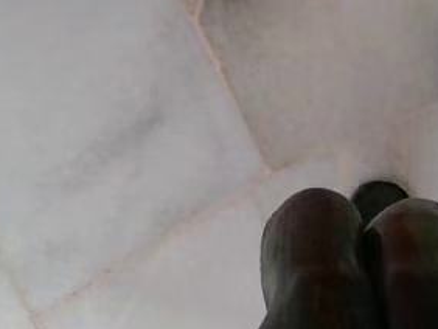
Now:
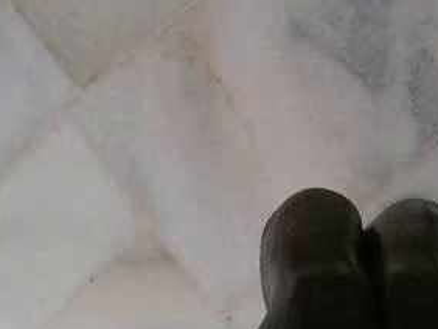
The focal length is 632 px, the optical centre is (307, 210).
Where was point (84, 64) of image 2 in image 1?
[280, 146]
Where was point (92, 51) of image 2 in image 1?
[291, 136]
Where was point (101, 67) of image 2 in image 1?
[297, 154]
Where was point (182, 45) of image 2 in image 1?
[386, 154]
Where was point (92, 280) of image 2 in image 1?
out of view
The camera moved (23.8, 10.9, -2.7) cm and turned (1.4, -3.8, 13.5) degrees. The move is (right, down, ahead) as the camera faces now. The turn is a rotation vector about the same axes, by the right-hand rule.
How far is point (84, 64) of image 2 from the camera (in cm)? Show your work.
In image 1: (280, 146)
Lens distortion: small
Corrected for the turn = (280, 146) rotated by (-1.4, 3.8, -13.5) degrees = (309, 165)
Disparity in x = 309 - 84 = 225 px
Pixels from centre = 309 - 307 = 2 px
Depth = (focal length * move right - pixels from centre * move ahead) / disparity = (632 * 23.8 - 2 * (-2.7)) / 225 = (15041.6 - (-5.4)) / 225 = 15047 / 225 = 66.9 cm
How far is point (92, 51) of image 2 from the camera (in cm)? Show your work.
In image 1: (291, 136)
Lens distortion: small
Corrected for the turn = (291, 136) rotated by (-1.4, 3.8, -13.5) degrees = (318, 152)
Disparity in x = 318 - 92 = 226 px
Pixels from centre = 318 - 307 = 11 px
Depth = (focal length * move right - pixels from centre * move ahead) / disparity = (632 * 23.8 - 11 * (-2.7)) / 226 = (15041.6 - (-29.7)) / 226 = 15071.3 / 226 = 66.7 cm
